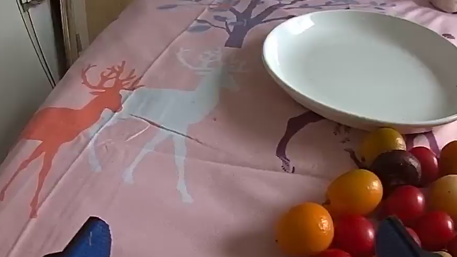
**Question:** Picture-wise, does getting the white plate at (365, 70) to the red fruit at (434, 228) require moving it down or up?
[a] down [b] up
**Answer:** a

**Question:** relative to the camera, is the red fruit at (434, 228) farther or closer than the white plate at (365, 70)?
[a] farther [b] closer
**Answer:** b

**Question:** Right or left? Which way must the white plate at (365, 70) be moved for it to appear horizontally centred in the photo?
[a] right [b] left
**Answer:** b

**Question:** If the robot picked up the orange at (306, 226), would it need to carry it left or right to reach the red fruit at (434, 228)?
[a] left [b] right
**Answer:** b

